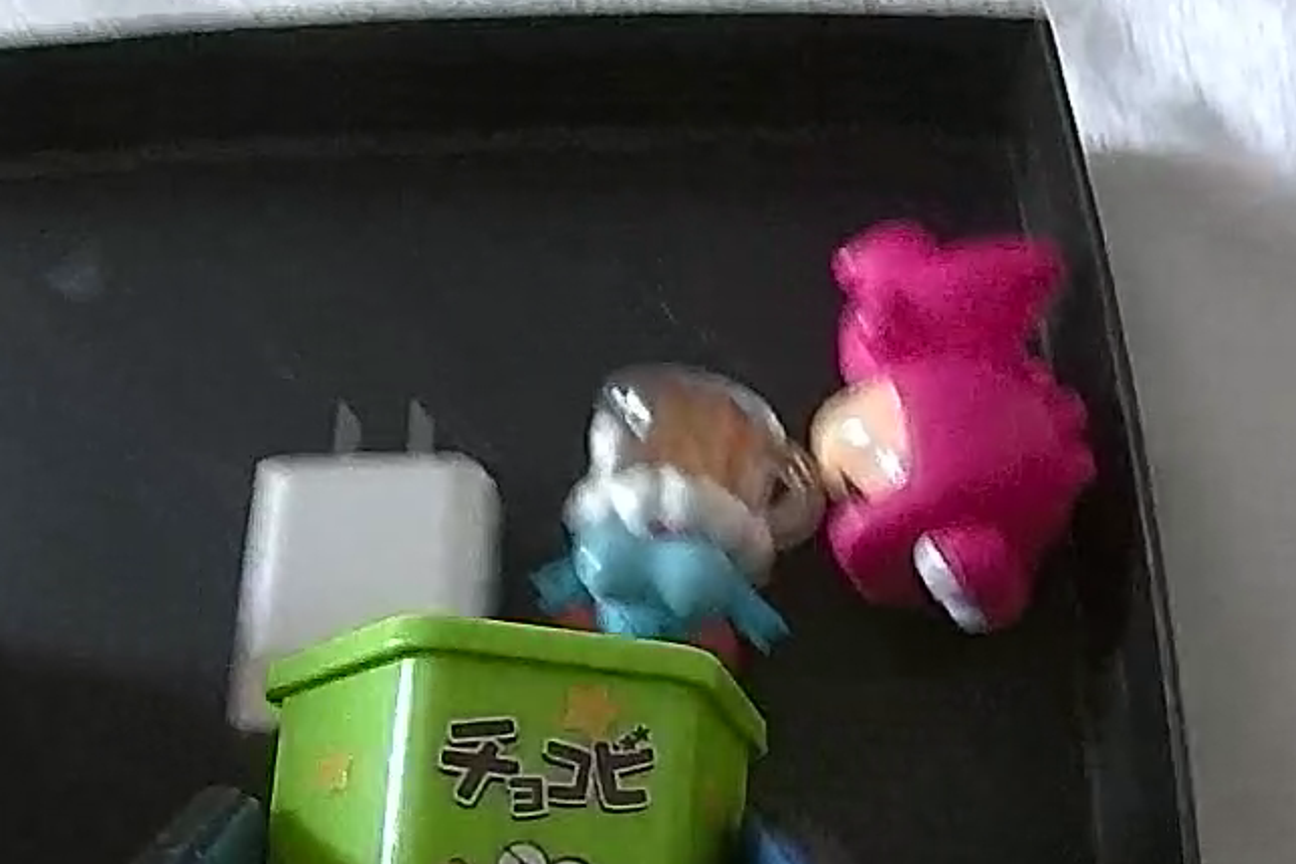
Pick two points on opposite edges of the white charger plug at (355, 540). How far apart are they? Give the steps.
Actual size: about 4.1 cm
Edge pixels: (240, 600), (488, 473)
Apparent size = sqrt((488 - 240)^2 + (600 - 473)^2) = 279 px
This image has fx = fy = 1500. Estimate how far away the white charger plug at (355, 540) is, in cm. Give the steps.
Depth = focal length * actual size / apparent size = 1500 * 4.1 / 279 = 22.0 cm
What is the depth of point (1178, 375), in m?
0.234
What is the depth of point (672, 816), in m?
0.120
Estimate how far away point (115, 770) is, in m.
0.219
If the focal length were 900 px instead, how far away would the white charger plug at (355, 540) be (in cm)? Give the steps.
Depth = focal length * actual size / apparent size = 900 * 4.1 / 279 = 13.2 cm
